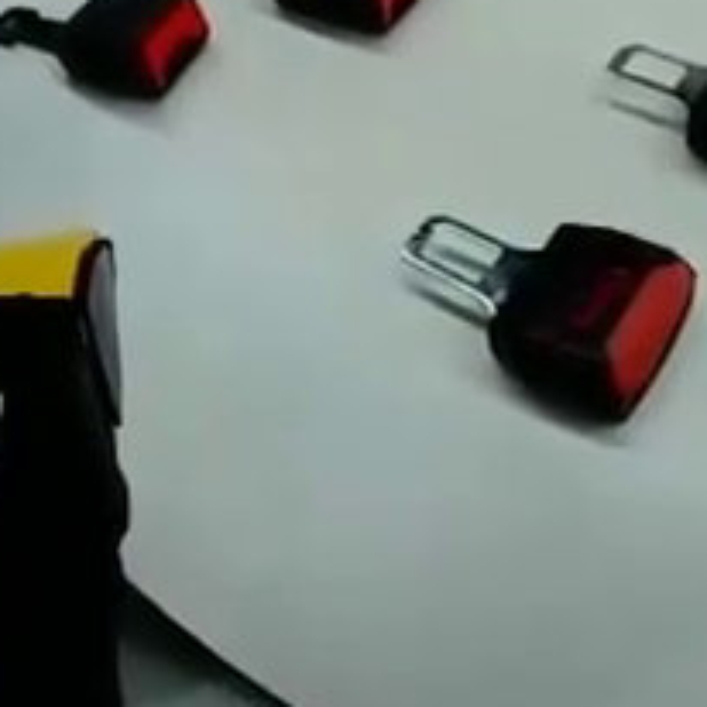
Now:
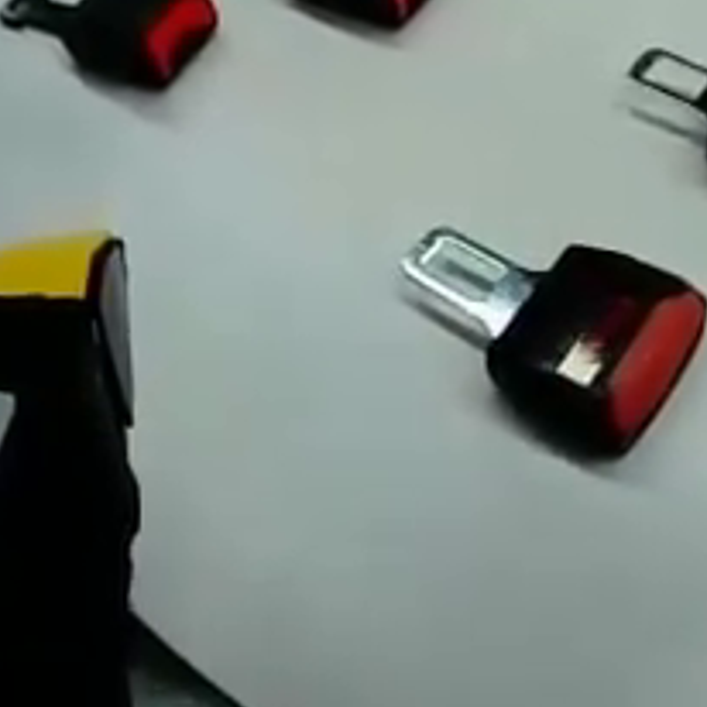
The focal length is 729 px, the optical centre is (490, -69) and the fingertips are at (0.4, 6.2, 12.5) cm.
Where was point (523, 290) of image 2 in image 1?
[518, 268]
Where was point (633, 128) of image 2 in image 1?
[613, 119]
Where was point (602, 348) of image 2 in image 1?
[598, 317]
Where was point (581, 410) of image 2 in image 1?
[581, 377]
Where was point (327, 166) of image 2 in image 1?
[321, 165]
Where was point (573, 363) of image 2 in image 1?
[571, 332]
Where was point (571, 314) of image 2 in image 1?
[566, 287]
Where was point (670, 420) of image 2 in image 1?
[667, 385]
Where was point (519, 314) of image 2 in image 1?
[516, 290]
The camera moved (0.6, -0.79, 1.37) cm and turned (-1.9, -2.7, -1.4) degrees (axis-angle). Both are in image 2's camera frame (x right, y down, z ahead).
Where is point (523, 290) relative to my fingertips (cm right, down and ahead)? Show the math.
In image 1: (518, 268)
Lens distortion: large, but it has little effect on this depth
Corrected for the turn = (518, 268) rotated by (1.9, 2.7, 1.4) degrees = (544, 241)
Disparity in y = 241 - 290 = -49 px
Pixels from centre = 241 - (-69) = 310 px
Depth = (focal length × move down - pixels from centre × move ahead) / disparity = (729 × (-0.79) - 310 × 1.37) / (-49) = (-575.91 - 424.7) / (-49) = -1000.61 / (-49) = 20.4 cm
Right of the camera ≈ 1.0 cm
Down from the camera ≈ 11.0 cm
Offset = (right, down, depth) - fingertips = (1.0, 11.0, 20.4) - (0.4, 6.2, 12.5) = (0.6, 4.8, 7.9) cm
Is that point where the fingertips would close? no
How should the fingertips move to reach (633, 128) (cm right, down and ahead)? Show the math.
In image 1: (613, 119)
Lens distortion: small
Corrected for the turn = (613, 119) rotated by (1.9, 2.7, 1.4) degrees = (643, 98)
Disparity in y = 98 - 128 = -30 px
Pixels from centre = 98 - (-69) = 167 px
Depth = (focal length × move down - pixels from centre × move ahead) / disparity = (729 × (-0.79) - 167 × 1.37) / (-30) = (-575.91 - 228.79) / (-30) = -804.7 / (-30) = 26.8 cm
Right of the camera ≈ 5.4 cm
Down from the camera ≈ 7.5 cm
Offset = (right, down, depth) - fingertips = (5.4, 7.5, 26.8) - (0.4, 6.2, 12.5) = (5.0, 1.3, 14.3) cm
Is that point where the fingertips would close? no
